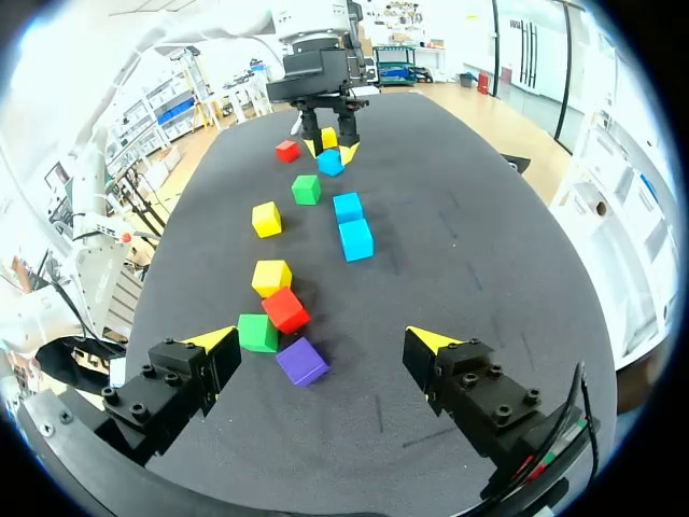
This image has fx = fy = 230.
> will need to grip the green cube at column 307, row 185, how wide is it
Answer in a sentence.
I'd say 0.038 m.
> What distance separates the green cube at column 307, row 185 from the camera? Tell me briefly.
0.294 m, roughly.
> Let's figure out how wide the yellow cube at column 266, row 221 is. Tell me briefly.
Something like 0.035 m.
> Of the red cube at column 283, row 307 and the yellow cube at column 266, row 221, which has the smaller depth? Answer in a sentence.
The red cube is in front.
